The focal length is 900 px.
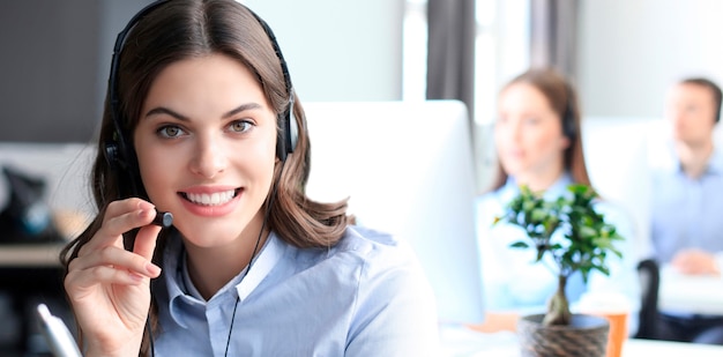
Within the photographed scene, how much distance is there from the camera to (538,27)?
5223mm

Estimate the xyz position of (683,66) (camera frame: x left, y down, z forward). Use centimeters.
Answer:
(-193, -67, 540)

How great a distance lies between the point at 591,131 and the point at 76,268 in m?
2.39

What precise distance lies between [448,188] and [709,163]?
104 inches

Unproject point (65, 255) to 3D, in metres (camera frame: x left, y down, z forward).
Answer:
(0.42, 0.11, 1.29)

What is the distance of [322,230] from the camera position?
1.23m

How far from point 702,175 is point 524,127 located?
1.36 meters

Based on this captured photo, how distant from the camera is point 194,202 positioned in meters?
1.13

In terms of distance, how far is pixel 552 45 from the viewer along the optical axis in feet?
17.2

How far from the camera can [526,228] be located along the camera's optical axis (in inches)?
57.0

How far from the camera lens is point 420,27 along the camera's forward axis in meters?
4.07

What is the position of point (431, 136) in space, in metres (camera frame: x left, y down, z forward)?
(-0.11, -0.07, 1.42)

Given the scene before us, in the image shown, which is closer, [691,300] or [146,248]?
[146,248]

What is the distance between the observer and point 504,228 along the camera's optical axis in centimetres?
246

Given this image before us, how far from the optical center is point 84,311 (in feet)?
3.67

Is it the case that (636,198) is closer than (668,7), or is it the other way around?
(636,198)

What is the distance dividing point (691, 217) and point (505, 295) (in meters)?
1.79

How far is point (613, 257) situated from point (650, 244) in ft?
5.17

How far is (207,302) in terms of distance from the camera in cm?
122

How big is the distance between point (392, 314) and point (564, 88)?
168 cm

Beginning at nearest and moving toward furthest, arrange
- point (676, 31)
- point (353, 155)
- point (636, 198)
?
point (353, 155) < point (636, 198) < point (676, 31)

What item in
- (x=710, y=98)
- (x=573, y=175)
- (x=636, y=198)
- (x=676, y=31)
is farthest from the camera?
(x=676, y=31)

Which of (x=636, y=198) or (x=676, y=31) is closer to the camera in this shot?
(x=636, y=198)
